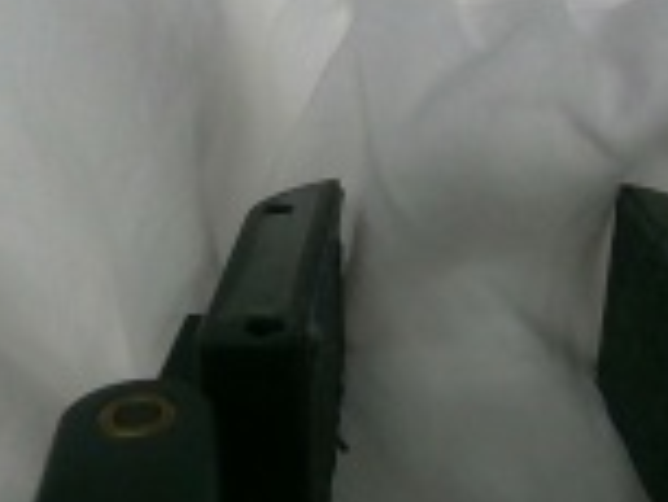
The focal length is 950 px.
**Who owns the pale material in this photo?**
Can't tell from the photo.

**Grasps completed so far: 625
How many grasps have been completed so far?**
625 grasps.

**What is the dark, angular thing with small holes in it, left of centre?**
It looks like a finger or jaw of the gripper.

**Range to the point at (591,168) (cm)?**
11.7

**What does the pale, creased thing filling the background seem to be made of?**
It seems to be made of soft fabric.

